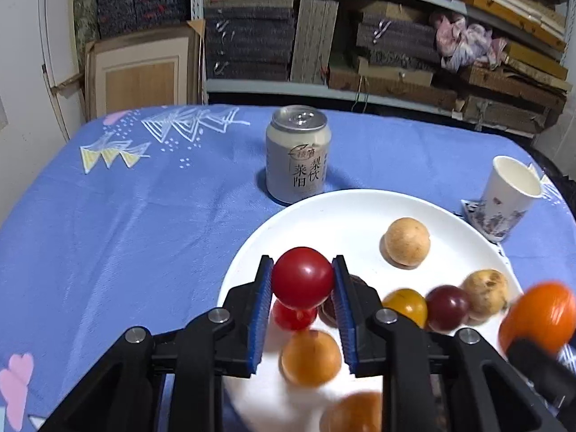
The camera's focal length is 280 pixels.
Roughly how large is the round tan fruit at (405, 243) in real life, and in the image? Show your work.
Physical size ≈ 4.6 cm
Edges: (391, 264), (421, 222)
Size in pixels = √((421 − 391)² + (264 − 222)²) = 52 px
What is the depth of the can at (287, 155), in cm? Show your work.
Physical size ≈ 6.0 cm
Edges: (266, 155), (327, 155)
Size in pixels = 327 − 266 = 61 px
Depth = focal length × physical size ÷ size in pixels = 280 × 6.0 ÷ 61 = 27.5 cm
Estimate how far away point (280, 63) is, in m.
1.113
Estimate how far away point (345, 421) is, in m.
0.109
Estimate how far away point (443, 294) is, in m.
0.176
